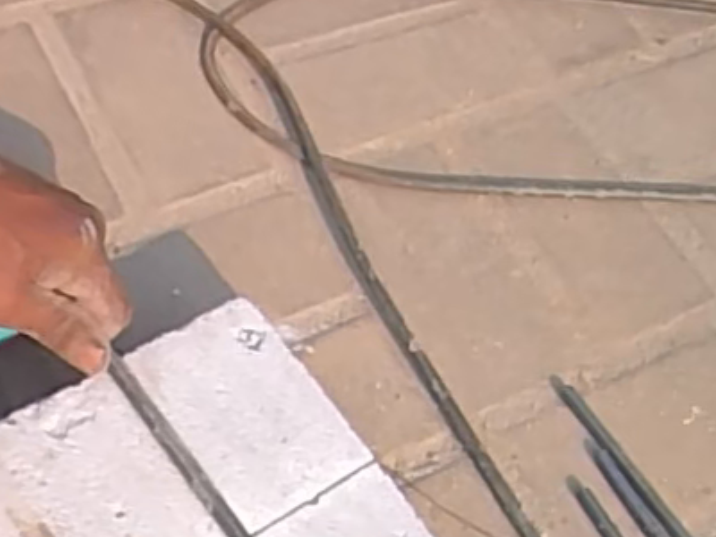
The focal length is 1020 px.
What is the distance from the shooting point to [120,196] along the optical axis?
2.152 ft

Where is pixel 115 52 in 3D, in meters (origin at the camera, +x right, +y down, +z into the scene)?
(-0.170, -0.151, 0.728)

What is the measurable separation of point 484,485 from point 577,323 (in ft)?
0.432

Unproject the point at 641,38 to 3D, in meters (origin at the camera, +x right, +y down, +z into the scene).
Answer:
(0.216, -0.174, 0.773)

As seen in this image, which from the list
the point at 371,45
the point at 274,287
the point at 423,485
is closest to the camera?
the point at 423,485

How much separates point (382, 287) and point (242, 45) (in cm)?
23.0

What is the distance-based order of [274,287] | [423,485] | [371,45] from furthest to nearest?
[371,45]
[274,287]
[423,485]

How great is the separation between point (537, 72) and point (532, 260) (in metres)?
0.168

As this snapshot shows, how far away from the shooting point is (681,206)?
68.6cm

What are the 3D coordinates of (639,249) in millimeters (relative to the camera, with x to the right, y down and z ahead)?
(186, -12, 666)

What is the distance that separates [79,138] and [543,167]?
1.016 feet

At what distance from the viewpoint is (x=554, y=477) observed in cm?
57.1

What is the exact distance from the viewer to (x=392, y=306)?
609mm

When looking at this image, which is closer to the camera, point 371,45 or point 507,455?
point 507,455

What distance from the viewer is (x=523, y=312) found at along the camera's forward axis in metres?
0.637

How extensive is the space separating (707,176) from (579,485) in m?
0.256

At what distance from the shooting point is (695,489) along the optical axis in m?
0.568

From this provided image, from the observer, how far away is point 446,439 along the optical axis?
22.77 inches

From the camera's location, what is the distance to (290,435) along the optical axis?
1.613 feet

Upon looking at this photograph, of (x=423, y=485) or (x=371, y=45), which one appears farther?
(x=371, y=45)

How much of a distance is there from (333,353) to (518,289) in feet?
0.422

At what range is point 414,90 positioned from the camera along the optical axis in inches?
28.90
